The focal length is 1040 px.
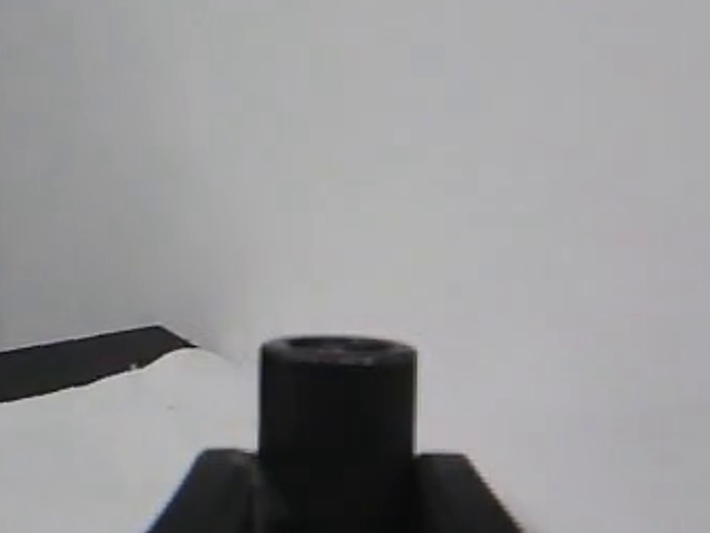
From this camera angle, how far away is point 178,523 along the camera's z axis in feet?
0.32

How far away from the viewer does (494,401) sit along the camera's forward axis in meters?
0.76

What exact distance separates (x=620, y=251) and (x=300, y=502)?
0.62 metres

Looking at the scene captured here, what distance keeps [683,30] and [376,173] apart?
0.24 m

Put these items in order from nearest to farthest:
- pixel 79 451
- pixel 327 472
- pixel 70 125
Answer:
pixel 327 472
pixel 79 451
pixel 70 125

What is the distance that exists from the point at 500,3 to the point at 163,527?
2.151ft

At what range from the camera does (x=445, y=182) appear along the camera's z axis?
751 mm

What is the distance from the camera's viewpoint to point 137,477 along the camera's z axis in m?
0.65

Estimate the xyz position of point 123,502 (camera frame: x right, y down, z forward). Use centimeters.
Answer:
(-13.8, 14.1, 62.1)

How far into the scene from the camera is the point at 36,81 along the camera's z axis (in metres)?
0.93

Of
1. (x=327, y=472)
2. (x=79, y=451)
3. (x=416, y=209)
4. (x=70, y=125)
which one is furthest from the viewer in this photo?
(x=70, y=125)

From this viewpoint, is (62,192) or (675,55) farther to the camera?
(62,192)

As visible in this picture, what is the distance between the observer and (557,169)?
27.87 inches

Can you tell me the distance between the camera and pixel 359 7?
0.76m

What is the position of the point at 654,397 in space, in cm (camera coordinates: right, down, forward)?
(19.8, 8.6, 70.3)

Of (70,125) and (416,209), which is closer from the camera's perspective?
(416,209)

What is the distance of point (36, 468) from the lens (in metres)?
0.62

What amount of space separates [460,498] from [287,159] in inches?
28.47

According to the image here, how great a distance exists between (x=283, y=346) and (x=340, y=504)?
0.02 metres

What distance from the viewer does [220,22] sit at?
82.4 centimetres

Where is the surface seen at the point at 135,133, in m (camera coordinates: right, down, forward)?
(-0.188, -0.114, 0.884)

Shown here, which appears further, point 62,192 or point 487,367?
point 62,192
